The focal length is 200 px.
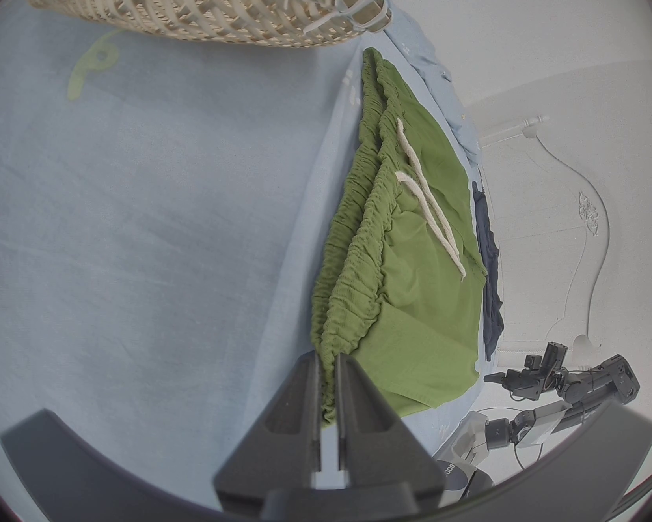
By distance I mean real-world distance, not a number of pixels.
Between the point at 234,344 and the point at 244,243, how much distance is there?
4.3 cm

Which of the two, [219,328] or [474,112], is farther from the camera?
[474,112]

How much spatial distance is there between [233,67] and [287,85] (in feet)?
0.13

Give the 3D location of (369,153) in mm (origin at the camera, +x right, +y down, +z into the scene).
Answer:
(32, -78, 135)

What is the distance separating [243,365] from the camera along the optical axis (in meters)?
0.08

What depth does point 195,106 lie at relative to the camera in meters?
0.07

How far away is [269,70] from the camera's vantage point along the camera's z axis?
0.324ft

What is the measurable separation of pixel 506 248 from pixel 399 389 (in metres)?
1.11

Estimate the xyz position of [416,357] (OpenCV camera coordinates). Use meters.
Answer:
(0.063, 0.068, 0.129)

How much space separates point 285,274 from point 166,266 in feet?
0.17

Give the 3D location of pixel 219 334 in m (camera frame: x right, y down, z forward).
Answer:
(-0.043, 0.030, 0.075)

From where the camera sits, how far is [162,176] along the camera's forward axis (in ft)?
0.21

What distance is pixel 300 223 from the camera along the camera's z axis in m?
0.11

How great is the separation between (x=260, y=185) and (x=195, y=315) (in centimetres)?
6.5

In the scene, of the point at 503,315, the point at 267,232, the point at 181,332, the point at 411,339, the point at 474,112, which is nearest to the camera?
the point at 181,332

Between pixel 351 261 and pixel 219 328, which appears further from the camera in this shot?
pixel 351 261

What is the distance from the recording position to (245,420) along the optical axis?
0.07 m

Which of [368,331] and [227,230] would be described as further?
[368,331]

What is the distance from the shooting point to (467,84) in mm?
1064

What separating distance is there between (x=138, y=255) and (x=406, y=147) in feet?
0.64

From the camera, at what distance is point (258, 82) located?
0.09 m

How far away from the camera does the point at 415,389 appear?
0.14 meters

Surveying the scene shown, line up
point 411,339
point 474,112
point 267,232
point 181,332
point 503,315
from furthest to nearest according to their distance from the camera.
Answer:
1. point 474,112
2. point 503,315
3. point 411,339
4. point 267,232
5. point 181,332
